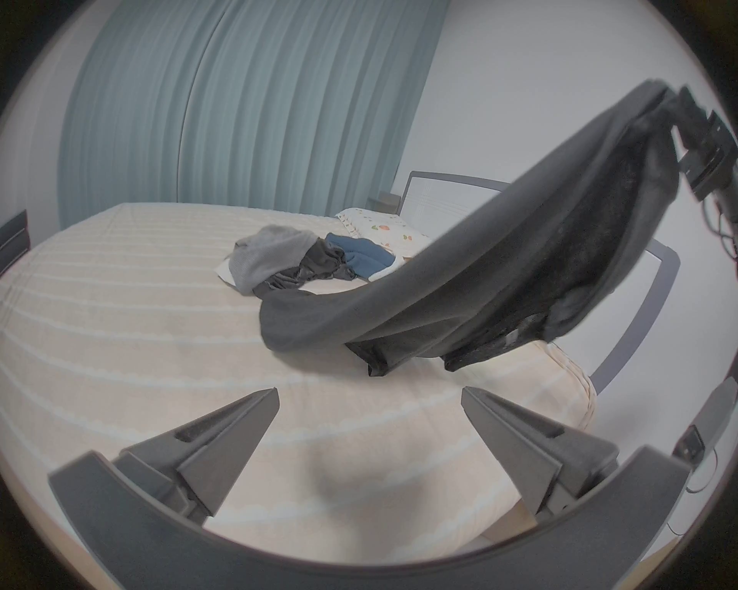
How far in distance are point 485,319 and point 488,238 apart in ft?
0.404

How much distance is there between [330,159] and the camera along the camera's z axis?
4.304 ft

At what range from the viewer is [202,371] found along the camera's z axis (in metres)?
0.205

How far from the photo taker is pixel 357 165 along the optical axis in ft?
4.717

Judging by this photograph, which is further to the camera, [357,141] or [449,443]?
[357,141]

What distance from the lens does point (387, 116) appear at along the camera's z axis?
1.257 meters

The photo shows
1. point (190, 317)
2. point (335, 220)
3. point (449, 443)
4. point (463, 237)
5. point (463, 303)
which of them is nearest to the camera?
point (463, 237)

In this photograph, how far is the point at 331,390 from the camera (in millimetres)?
250

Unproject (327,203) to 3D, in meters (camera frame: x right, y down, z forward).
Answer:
(-0.330, -0.742, 1.518)

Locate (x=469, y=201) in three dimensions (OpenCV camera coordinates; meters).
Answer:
(0.473, -0.436, 0.824)

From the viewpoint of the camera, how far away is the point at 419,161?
4.023 feet

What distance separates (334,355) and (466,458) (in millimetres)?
238

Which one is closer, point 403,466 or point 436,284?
point 436,284

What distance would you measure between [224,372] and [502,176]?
1.067 meters

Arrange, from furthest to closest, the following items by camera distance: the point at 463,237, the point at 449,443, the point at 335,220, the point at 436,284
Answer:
the point at 335,220
the point at 449,443
the point at 436,284
the point at 463,237

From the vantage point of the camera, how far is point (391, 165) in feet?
4.925

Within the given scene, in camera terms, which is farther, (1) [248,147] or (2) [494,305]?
(1) [248,147]

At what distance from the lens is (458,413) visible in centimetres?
25.4

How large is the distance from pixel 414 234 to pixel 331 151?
3.310 ft

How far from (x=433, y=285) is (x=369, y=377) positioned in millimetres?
207

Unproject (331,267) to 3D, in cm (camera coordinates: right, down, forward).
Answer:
(-9.7, -7.0, 51.2)

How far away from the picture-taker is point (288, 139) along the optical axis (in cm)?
113.4

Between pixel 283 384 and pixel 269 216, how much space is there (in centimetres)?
95.9
